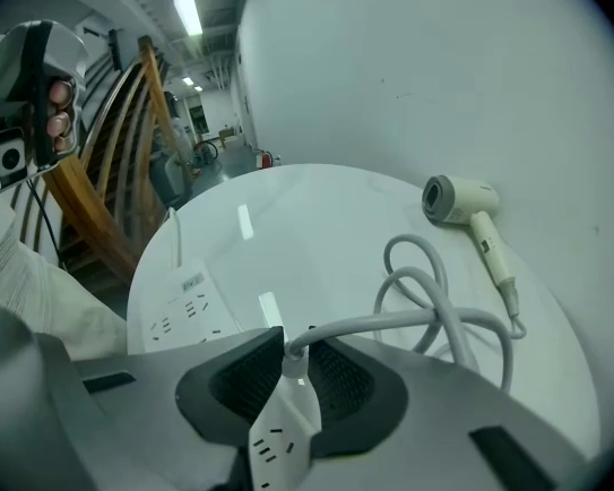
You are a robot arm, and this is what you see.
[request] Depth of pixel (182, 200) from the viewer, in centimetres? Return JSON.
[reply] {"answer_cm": 162}
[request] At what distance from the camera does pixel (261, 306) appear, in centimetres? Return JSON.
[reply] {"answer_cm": 16}
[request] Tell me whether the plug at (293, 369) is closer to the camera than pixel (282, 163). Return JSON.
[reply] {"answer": true}
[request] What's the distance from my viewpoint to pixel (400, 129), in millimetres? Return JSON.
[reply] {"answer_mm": 328}
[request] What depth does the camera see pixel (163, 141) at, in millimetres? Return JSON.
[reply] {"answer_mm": 1534}
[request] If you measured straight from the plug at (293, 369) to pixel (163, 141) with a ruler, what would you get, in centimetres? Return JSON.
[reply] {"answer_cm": 271}
